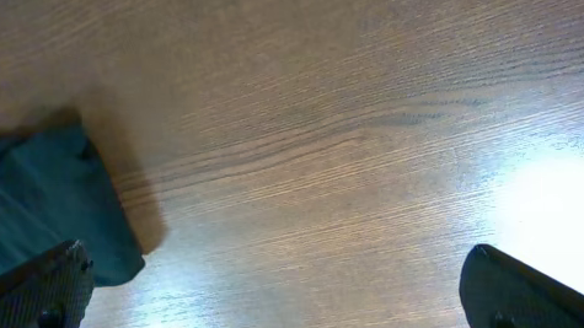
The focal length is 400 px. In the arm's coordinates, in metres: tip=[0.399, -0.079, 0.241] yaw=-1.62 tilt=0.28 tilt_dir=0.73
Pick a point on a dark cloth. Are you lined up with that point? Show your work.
Dark cloth: at (17, 197)
Going straight down, the gripper lands at: (336, 91)
Offset right in the picture ≈ -0.288 m
Offset up in the picture ≈ -0.105 m
Picture right, in the arm's axes = (cos(yaw), sin(yaw)) = (cos(-1.62), sin(-1.62)) = (-0.049, -0.999)
Picture up, in the arm's axes = (-sin(yaw), cos(yaw)) = (0.999, -0.049)
Move = offset right * picture right + offset up * picture up = -0.288 * (-0.049, -0.999) + (-0.105) * (0.999, -0.049) = (-0.091, 0.293) m
Target = tip + move = (0.399, -0.079) + (-0.091, 0.293) = (0.308, 0.214) m
Length of the move = sqrt((-0.091)^2 + 0.293^2) = 0.307 m
Lined up (within 0.02 m)? 0.307 >= 0.02, so no
